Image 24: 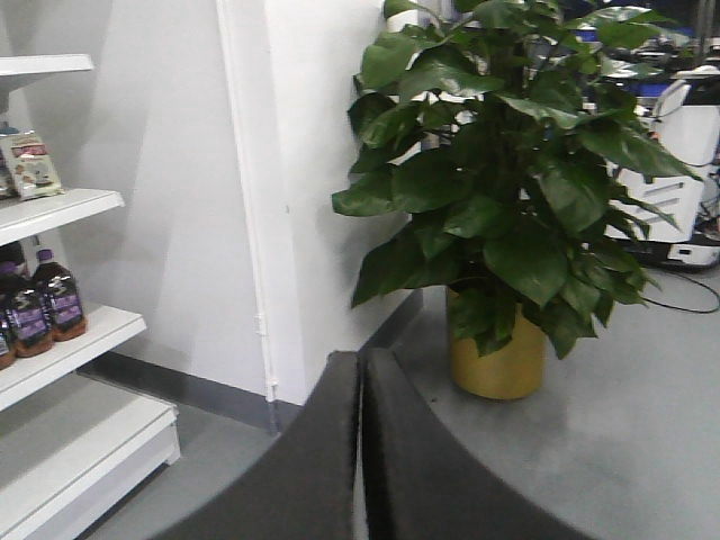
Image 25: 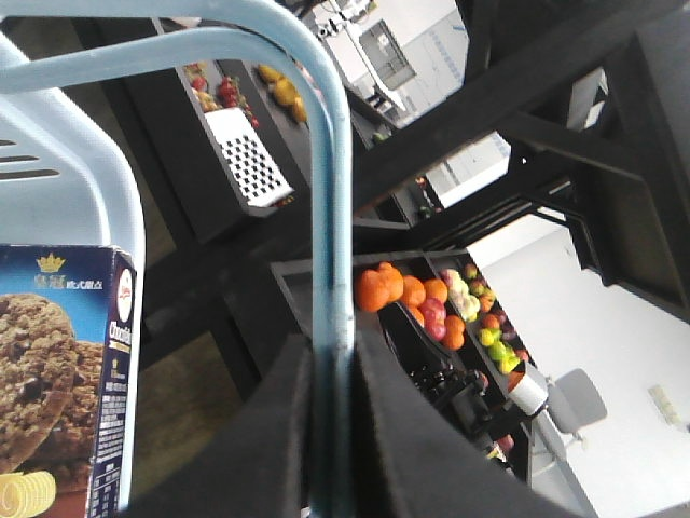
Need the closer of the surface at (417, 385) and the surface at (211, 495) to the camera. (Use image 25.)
The surface at (211, 495)
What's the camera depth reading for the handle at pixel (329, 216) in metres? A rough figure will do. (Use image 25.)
0.1 m
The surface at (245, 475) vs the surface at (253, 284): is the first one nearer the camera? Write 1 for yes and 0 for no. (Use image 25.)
1
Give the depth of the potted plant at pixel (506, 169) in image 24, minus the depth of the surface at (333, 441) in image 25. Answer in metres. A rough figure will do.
1.3 m
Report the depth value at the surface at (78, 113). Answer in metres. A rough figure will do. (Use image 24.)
1.5 m
